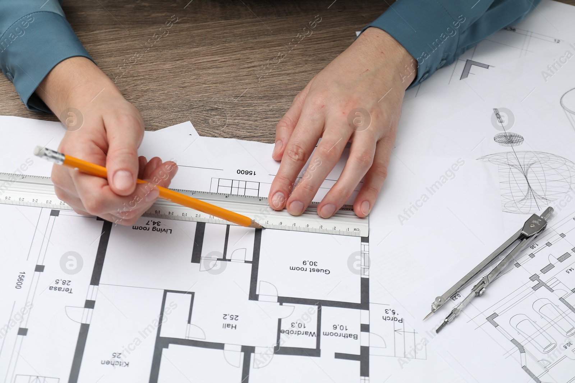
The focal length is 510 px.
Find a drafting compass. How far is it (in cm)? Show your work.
Pixel: (482, 284)
Opposite edges: (424, 320), (552, 208)
Size in the image = √((552 - 424)² + (320 - 208)²) = 170 px
Physical size ≈ 12.6 cm
Depth = focal length · physical size / size in the image = 510 · 12.6 / 170 = 37.8 cm
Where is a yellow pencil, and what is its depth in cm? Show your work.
Pixel: (163, 191)
Opposite edges: (34, 150), (261, 227)
Size in the image = √((261 - 34)² + (227 - 150)²) = 240 px
Physical size ≈ 15.9 cm
Depth = focal length · physical size / size in the image = 510 · 15.9 / 240 = 33.8 cm
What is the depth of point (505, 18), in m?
0.459
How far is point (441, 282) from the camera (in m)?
0.370
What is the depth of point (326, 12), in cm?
46.9
